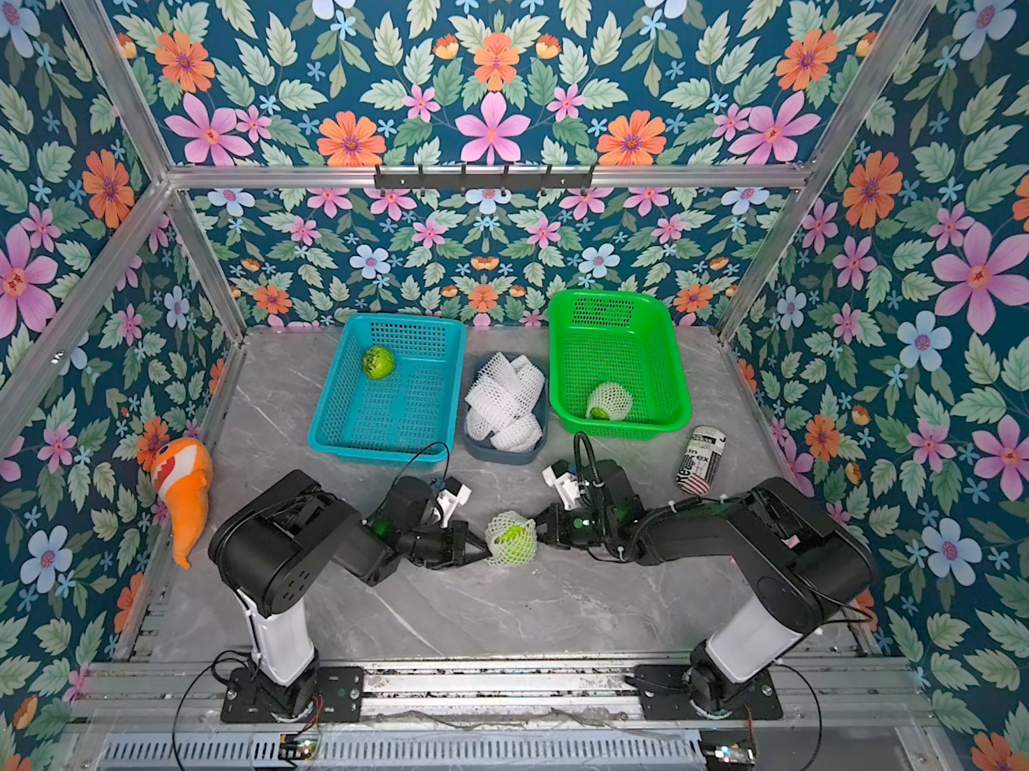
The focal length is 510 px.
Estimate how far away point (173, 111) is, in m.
0.870
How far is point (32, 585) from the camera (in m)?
0.686
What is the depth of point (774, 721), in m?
0.735
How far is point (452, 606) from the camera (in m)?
0.837
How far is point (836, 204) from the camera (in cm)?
91.7
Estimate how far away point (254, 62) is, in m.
0.808
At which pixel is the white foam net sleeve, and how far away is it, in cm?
(618, 402), 99.9 cm
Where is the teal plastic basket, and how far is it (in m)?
(412, 414), 1.066 m
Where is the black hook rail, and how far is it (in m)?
(382, 181), 0.923 m
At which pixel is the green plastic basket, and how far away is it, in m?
(616, 370), 1.137 m
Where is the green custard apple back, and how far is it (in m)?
(380, 364), 1.089 m
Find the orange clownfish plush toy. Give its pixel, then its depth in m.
(183, 470), 0.903 m
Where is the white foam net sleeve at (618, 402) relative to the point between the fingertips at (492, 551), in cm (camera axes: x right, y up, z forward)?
25.4, 25.0, 12.2
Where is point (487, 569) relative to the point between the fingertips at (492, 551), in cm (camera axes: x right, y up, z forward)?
-0.9, -2.8, -0.5
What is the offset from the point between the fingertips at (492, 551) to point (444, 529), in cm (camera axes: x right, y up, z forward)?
-8.2, 5.0, -4.2
